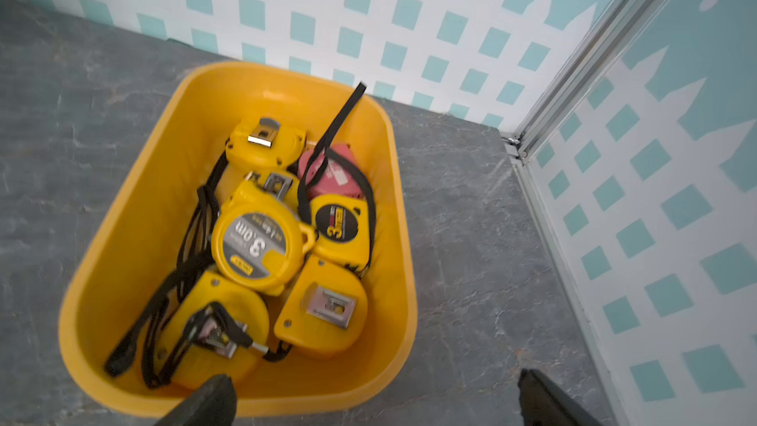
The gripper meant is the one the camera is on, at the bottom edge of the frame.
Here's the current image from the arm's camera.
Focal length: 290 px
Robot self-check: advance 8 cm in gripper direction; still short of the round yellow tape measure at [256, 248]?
yes
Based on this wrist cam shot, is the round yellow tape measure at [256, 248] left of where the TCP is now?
yes
